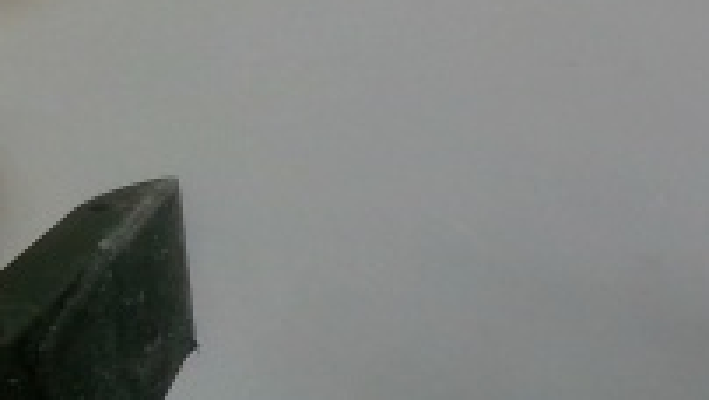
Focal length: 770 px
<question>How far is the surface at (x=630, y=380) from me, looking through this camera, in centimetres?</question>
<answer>14.2</answer>
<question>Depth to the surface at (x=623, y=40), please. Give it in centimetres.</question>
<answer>22.5</answer>
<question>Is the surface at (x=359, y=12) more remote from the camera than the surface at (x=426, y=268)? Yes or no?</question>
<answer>Yes</answer>
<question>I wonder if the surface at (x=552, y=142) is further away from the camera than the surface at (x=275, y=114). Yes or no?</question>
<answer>No</answer>
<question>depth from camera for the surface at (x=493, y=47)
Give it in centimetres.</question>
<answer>23.3</answer>
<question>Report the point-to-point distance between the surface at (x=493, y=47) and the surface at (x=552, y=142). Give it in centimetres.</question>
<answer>5.0</answer>
